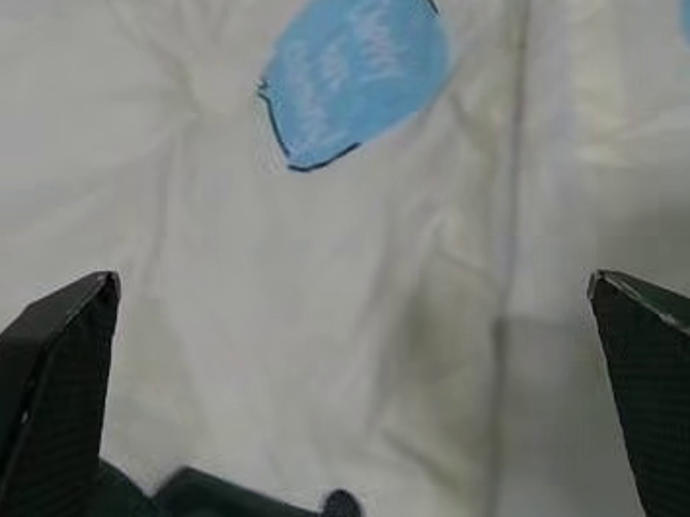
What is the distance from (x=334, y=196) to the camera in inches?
12.71

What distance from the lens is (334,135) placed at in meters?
0.326

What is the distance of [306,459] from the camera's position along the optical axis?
0.310 m

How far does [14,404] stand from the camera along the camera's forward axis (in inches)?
2.98

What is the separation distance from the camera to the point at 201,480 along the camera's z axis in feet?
1.058

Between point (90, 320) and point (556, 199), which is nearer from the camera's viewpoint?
point (90, 320)

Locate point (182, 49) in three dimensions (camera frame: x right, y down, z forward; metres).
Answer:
(-0.078, -0.100, 0.370)

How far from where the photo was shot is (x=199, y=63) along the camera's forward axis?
0.365 meters

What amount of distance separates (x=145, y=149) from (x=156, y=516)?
16.1cm

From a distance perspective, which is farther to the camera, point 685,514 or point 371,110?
point 371,110

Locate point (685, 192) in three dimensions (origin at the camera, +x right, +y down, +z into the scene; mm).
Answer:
(122, -24, 296)

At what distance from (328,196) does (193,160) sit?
72 millimetres

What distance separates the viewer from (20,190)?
36.8 cm

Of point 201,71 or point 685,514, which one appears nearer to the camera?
point 685,514

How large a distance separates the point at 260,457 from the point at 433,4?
195 millimetres

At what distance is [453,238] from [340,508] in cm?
10.9

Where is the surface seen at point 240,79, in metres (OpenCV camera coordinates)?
(-0.048, -0.082, 0.356)

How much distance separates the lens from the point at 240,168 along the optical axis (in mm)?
346

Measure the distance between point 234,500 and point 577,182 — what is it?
182mm

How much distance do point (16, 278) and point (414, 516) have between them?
202 millimetres

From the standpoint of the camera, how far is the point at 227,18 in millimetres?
365
